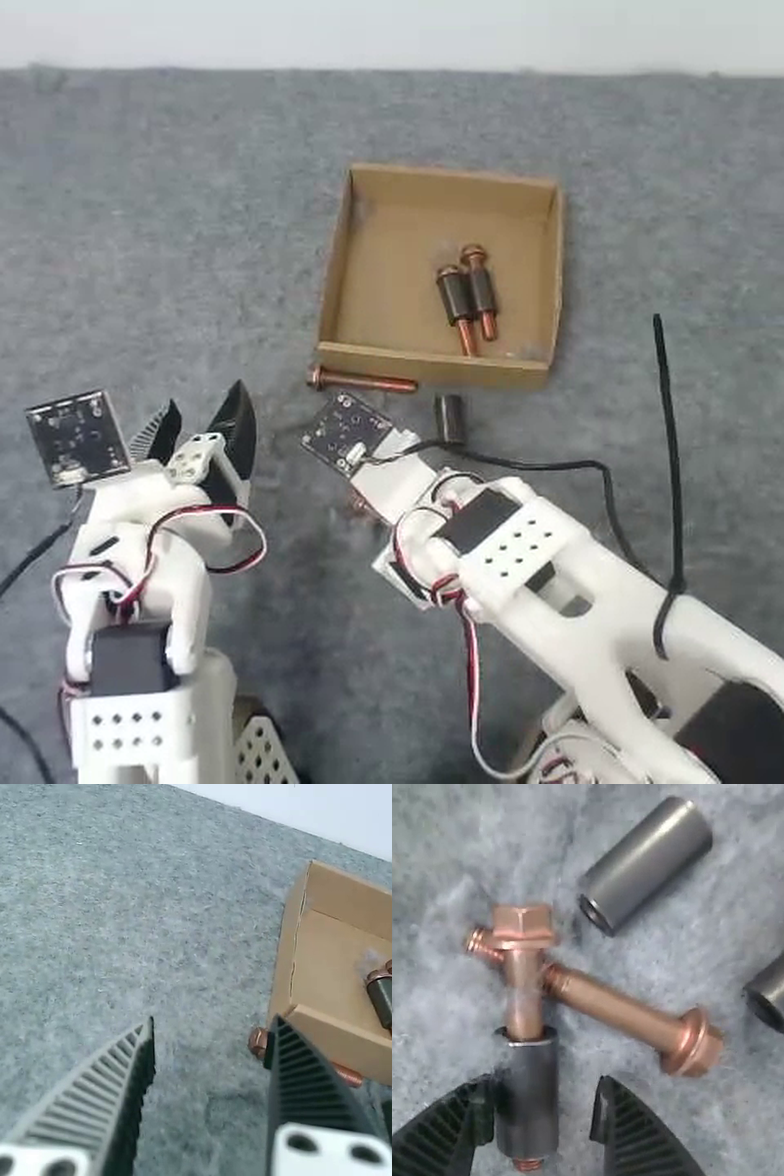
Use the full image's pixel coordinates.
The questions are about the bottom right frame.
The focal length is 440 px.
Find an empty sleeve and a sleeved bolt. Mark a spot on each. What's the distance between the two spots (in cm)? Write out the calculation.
Empty sleeve: pixel (643, 861), depth ≈ 11.6 cm
Sleeved bolt: pixel (528, 1117), depth ≈ 12.3 cm
Gap in the image plane ≈ 7.5 cm
Depth gap = 12.3 − 11.6 = 0.7 cm
Straight-line distance = √(gap in the image plane² + depth gap²) = √(7.5² + 0.7²) = 7.5 cm
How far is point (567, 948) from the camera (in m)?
0.127
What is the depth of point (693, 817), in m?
0.114
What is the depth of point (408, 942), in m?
0.125
